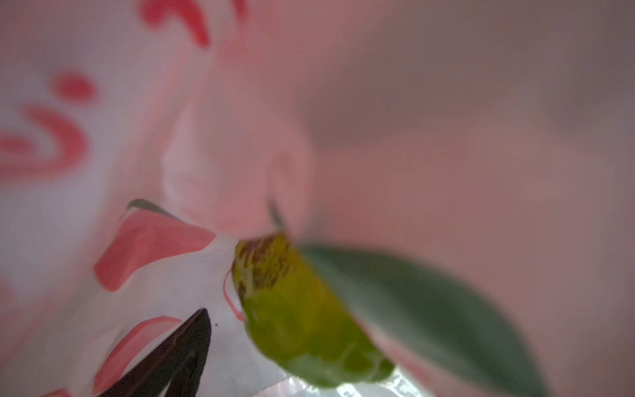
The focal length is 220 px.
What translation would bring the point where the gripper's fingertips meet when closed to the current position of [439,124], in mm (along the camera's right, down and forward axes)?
(74, -88, 36)

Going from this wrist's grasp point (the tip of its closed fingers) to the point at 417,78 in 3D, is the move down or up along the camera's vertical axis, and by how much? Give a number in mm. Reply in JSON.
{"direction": "up", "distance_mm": 116}

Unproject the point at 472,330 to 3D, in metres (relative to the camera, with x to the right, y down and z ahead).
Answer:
(0.078, 0.063, 0.110)

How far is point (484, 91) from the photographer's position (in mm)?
121

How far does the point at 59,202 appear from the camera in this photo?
0.239 m

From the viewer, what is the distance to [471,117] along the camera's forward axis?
0.403 feet

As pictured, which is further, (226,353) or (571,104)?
(226,353)

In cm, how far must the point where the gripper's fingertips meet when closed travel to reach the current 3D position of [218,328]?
10.3

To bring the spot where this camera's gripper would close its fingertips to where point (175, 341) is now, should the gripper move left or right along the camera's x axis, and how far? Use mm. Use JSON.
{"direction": "left", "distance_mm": 45}

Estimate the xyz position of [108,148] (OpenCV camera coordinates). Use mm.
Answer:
(-216, -45, 235)

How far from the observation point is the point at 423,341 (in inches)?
4.49

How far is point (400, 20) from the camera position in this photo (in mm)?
144

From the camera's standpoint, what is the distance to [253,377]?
14.7cm

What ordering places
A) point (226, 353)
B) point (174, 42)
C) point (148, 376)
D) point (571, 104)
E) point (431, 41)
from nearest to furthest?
point (148, 376)
point (571, 104)
point (431, 41)
point (226, 353)
point (174, 42)

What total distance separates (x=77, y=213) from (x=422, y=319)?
329mm

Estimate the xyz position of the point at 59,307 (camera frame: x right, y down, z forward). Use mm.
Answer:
(-260, 110, 228)

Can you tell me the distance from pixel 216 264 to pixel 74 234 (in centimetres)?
18.6

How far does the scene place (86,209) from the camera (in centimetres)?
23.1

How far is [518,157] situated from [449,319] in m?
0.084

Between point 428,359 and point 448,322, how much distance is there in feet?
0.066

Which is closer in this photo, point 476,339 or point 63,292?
point 476,339

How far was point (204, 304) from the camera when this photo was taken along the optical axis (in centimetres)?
16.7

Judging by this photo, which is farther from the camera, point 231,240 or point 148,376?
point 231,240

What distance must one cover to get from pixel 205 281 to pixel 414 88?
19.3 centimetres

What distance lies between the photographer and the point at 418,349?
115mm

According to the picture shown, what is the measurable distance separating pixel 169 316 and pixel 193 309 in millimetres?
27

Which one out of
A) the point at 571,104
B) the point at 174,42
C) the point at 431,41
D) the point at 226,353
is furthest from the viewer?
the point at 174,42
